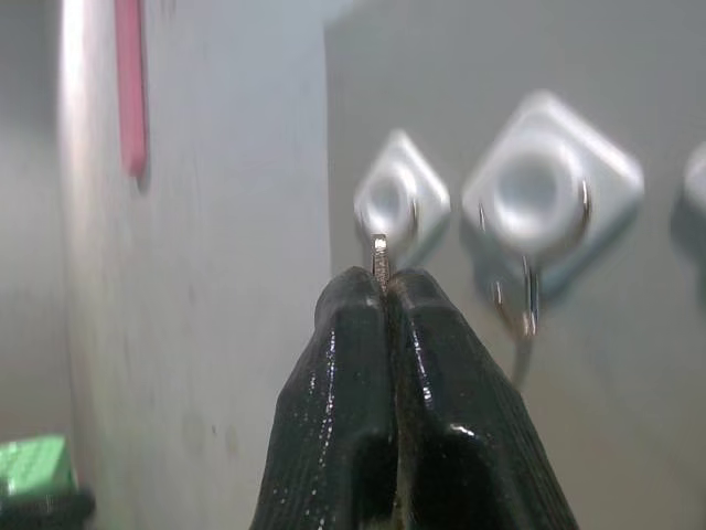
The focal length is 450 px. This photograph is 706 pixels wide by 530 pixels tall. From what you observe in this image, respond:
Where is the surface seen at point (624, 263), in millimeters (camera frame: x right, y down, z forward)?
(72, 0, 117)

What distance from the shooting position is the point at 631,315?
0.12 m

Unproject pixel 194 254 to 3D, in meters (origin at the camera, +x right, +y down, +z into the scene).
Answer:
(-0.143, -0.007, 0.405)

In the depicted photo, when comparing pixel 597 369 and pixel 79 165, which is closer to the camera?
pixel 597 369

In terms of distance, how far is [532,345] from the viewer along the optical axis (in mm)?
140

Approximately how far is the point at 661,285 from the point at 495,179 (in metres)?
0.05

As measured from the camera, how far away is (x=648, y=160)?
0.11 m

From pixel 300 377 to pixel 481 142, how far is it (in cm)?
11.6

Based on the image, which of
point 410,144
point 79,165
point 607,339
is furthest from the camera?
point 79,165

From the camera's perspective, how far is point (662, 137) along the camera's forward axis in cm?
10.8

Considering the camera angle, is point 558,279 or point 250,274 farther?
point 250,274

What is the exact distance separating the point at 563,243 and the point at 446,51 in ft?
0.27

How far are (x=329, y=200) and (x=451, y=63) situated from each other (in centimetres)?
9.2

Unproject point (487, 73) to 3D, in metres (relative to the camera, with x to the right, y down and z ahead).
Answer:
(0.044, -0.062, 0.148)

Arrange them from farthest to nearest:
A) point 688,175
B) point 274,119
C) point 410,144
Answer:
point 274,119 → point 410,144 → point 688,175

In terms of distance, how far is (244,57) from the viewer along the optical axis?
0.949ft

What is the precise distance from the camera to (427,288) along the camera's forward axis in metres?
0.08

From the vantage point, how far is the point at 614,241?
0.391ft

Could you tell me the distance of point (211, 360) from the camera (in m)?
0.40

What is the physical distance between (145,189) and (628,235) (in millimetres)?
523

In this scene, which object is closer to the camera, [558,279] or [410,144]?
[558,279]

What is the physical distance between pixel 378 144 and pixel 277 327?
147 millimetres

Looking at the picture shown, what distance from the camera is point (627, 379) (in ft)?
0.39
